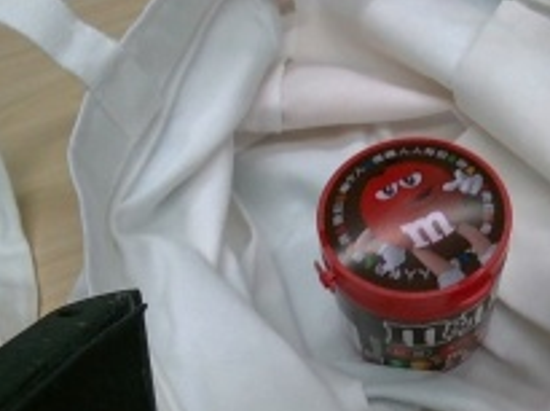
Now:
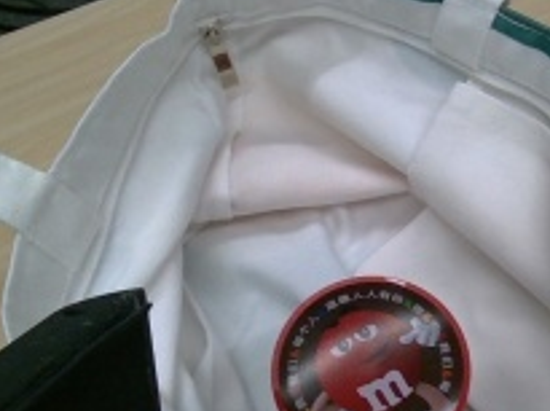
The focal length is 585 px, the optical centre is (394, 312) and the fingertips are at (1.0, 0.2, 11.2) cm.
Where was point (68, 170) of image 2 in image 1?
[137, 46]
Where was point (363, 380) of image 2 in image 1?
[406, 219]
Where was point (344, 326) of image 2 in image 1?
[390, 174]
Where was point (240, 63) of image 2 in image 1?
out of view
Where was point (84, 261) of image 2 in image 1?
[144, 136]
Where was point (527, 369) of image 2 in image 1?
out of view
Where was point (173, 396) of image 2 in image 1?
[216, 266]
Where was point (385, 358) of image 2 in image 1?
[428, 202]
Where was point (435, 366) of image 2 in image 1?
[477, 213]
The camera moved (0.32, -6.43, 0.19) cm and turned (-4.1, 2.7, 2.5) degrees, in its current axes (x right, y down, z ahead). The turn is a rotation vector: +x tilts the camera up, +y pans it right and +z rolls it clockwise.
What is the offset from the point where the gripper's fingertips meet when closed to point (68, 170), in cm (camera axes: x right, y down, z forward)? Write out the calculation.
Same point in image 1: (137, 46)
Lens distortion: small
Corrected for the turn = (137, 46) rotated by (4.1, -2.7, -2.5) degrees = (80, 0)
Shift in y = 0 − 170 = -170 px
Pixels from centre = 0 − 312 = -312 px
Depth = (focal length × move down − pixels from centre × move ahead) ÷ shift = (585 × (-6.43) − (-312) × 0.19) ÷ (-170) = (-3761.55 − (-59.28)) ÷ (-170) = -3702.27 ÷ (-170) = 21.8 cm
Right of the camera ≈ -12.3 cm
Down from the camera ≈ -5.3 cm
From the fingertips = (right, down, depth) − fingertips = (-12.3, -5.3, 21.8) − (1.0, 0.2, 11.2) = (-13.3, -5.5, 10.6) cm
If I closed now, would that point be between the fingertips? no
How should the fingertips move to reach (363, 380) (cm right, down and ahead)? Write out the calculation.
Same point in image 1: (406, 219)
Lens distortion: small
Corrected for the turn = (406, 219) rotated by (4.1, -2.7, -2.5) degrees = (373, 176)
Shift in y = 176 − 380 = -204 px
Pixels from centre = 176 − 312 = -136 px
Depth = (focal length × move down − pixels from centre × move ahead) ÷ shift = (585 × (-6.43) − (-136) × 0.19) ÷ (-204) = (-3761.55 − (-25.84)) ÷ (-204) = -3735.71 ÷ (-204) = 18.3 cm
Right of the camera = (x − centre x) × depth ÷ focal length = (363 − 394) × 18.3 ÷ 585 = -1.0 cm
Down from the camera = (y − centre y) × depth ÷ focal length = (380 − 312) × 18.3 ÷ 585 = 2.1 cm
From the fingertips = (right, down, depth) − fingertips = (-1.0, 2.1, 18.3) − (1.0, 0.2, 11.2) = (-2.0, 1.9, 7.1) cm
If I closed now, would that point be between the fingertips? no
